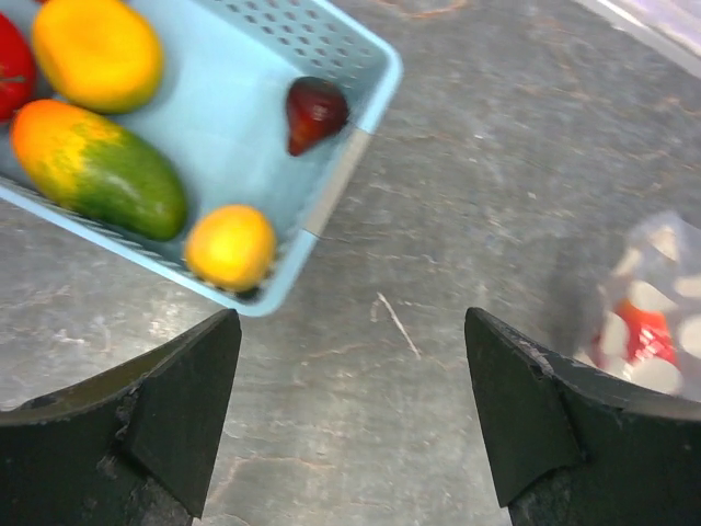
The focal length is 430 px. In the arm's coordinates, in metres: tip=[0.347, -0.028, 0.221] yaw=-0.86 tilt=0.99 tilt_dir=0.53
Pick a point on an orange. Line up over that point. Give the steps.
Orange: pixel (230, 247)
Going straight down, the gripper lands at: (284, 307)
Gap right in the picture: about -0.042 m
Gap up in the picture: about 0.042 m
Picture right, in the arm's axes = (cos(yaw), sin(yaw)) = (cos(-0.86), sin(-0.86)) = (0.652, -0.758)
Picture up, in the arm's axes = (-sin(yaw), cos(yaw)) = (0.758, 0.652)
Move = gap right * picture right + gap up * picture up = -0.042 * (0.652, -0.758) + 0.042 * (0.758, 0.652) = (0.004, 0.059) m
New position = tip + move = (0.347, -0.028) + (0.004, 0.059) = (0.351, 0.031) m
Distance to move = sqrt(0.004^2 + 0.059^2) = 0.059 m
Lined up before the move (within 0.02 m)? 0.059 >= 0.02, so no
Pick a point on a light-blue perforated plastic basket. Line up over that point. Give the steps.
Light-blue perforated plastic basket: pixel (234, 52)
Going straight down, the gripper lands at: (284, 307)
Gap right in the picture: about -0.043 m
Gap up in the picture: about 0.209 m
Picture right, in the arm's axes = (cos(yaw), sin(yaw)) = (cos(-0.86), sin(-0.86)) = (0.652, -0.758)
Picture up, in the arm's axes = (-sin(yaw), cos(yaw)) = (0.758, 0.652)
Move = gap right * picture right + gap up * picture up = -0.043 * (0.652, -0.758) + 0.209 * (0.758, 0.652) = (0.130, 0.169) m
New position = tip + move = (0.347, -0.028) + (0.130, 0.169) = (0.477, 0.141) m
Distance to move = sqrt(0.130^2 + 0.169^2) = 0.213 m
Lined up before the move (within 0.02 m)? 0.213 >= 0.02, so no
